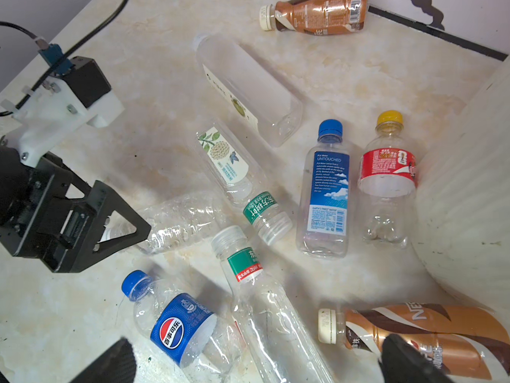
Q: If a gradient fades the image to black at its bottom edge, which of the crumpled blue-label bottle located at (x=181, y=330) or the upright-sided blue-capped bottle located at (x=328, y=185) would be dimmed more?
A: the crumpled blue-label bottle
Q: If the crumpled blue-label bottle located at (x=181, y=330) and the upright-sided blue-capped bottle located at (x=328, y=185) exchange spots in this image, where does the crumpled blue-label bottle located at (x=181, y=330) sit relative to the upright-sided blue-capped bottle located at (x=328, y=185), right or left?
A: right
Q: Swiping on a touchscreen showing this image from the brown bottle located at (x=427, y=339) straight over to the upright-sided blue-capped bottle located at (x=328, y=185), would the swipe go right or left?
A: left
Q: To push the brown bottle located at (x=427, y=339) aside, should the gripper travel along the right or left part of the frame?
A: right
